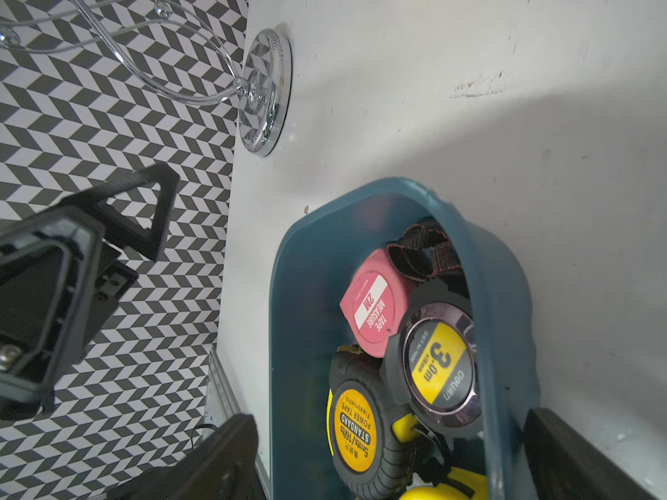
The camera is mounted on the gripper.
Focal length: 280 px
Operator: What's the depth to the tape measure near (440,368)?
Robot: Around 0.118 meters.
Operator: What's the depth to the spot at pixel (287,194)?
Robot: Around 0.342 meters.
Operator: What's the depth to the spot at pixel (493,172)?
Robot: Around 0.137 meters.
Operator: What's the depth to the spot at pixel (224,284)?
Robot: Around 0.572 meters.
